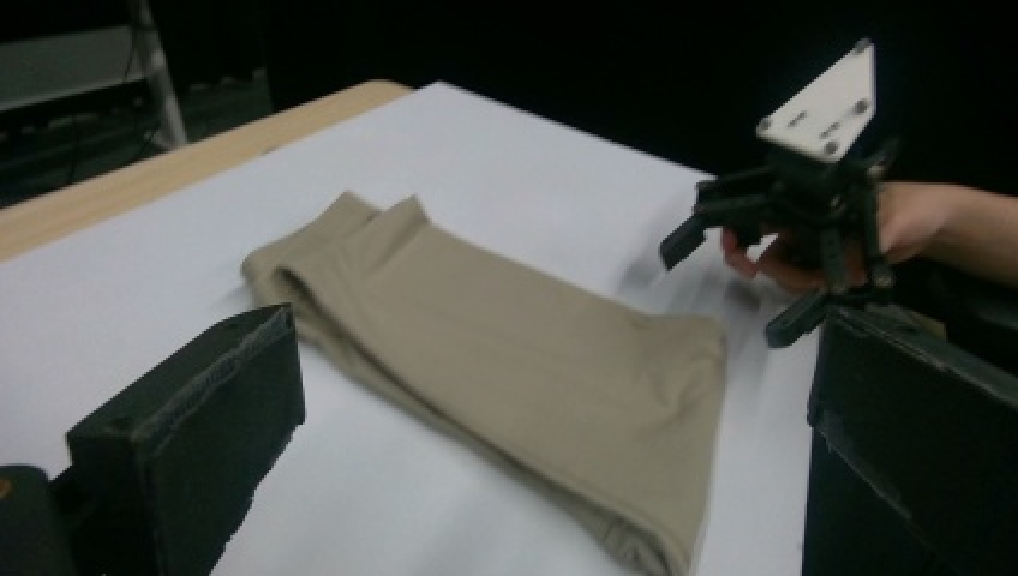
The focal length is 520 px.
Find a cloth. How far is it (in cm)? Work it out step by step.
Location: (570, 382)
Endpoints: (328, 210), (709, 469)
Size in the image = √((709 − 328)² + (469 − 210)²) = 461 px
Physical size ≈ 30.9 cm
Depth = focal length × physical size ÷ size in the image = 520 × 30.9 ÷ 461 = 34.9 cm
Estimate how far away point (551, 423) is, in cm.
29.8
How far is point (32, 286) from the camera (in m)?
0.334
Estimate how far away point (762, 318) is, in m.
0.407
